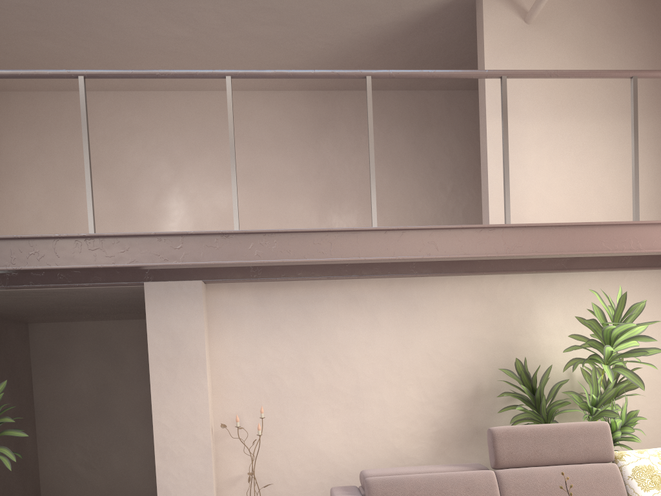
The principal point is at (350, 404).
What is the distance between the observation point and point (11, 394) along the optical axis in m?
6.07

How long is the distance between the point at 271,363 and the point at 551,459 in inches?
82.4

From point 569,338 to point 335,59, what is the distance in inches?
134

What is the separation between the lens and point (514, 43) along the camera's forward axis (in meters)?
4.52

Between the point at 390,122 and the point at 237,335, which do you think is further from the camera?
the point at 390,122

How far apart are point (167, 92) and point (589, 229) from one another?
451cm

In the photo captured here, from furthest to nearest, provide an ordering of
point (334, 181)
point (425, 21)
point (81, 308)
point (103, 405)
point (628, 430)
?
point (103, 405), point (334, 181), point (81, 308), point (425, 21), point (628, 430)

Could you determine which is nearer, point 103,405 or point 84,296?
point 84,296

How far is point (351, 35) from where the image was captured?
16.7 ft

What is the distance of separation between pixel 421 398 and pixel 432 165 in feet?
10.0

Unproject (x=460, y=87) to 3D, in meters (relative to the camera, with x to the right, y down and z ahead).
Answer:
(1.16, -3.33, 6.15)

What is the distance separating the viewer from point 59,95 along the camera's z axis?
5.86m

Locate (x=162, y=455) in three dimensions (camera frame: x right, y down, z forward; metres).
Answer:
(-1.34, 0.37, 4.17)

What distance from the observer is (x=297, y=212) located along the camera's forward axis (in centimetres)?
613

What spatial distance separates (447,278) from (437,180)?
2.28 meters

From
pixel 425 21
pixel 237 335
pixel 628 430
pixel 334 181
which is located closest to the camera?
pixel 628 430

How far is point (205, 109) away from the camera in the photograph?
19.7 feet

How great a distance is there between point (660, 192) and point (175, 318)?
392 cm

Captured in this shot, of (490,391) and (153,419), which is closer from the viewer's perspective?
(153,419)

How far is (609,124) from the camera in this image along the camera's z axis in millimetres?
4622

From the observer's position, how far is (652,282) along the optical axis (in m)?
4.62

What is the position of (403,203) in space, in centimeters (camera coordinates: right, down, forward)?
(56, -213, 623)

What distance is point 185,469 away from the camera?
165 inches
